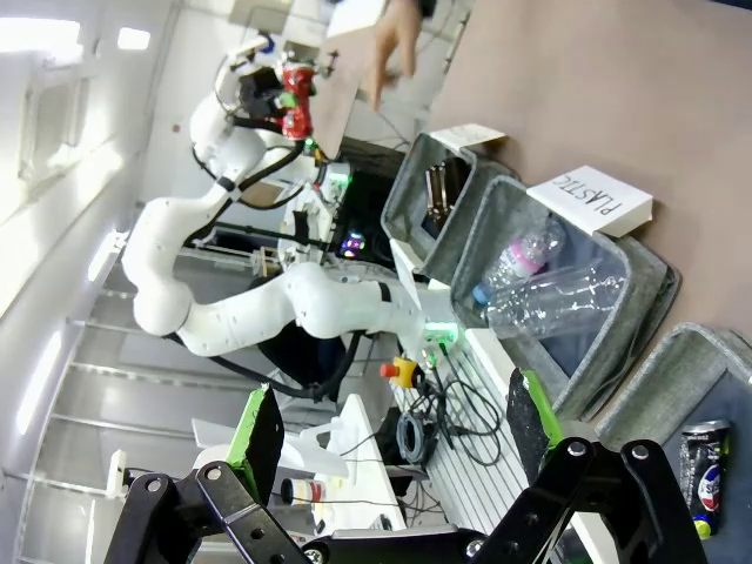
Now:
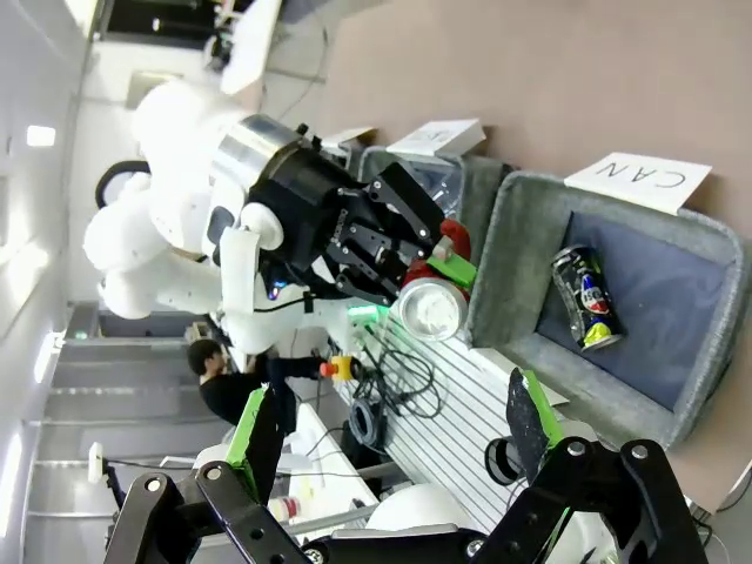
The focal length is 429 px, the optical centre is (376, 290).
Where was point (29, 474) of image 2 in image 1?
[63, 374]
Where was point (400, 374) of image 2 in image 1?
[464, 406]
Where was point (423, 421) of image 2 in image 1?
[475, 464]
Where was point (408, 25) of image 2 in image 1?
[572, 23]
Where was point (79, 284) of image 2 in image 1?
[152, 186]
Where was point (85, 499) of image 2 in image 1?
[113, 409]
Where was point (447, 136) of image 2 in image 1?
[609, 209]
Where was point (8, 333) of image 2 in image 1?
[68, 231]
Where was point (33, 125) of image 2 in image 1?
[126, 27]
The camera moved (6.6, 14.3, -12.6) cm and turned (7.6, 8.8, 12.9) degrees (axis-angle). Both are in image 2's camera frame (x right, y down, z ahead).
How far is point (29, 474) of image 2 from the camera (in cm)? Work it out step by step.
Same point in image 1: (63, 374)
Lens distortion: too large to triangulate
Depth by eye ≈ 224.2 cm
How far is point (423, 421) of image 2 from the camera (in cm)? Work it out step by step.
Same point in image 1: (475, 464)
Lens distortion: too large to triangulate
Depth by eye ≈ 97.2 cm
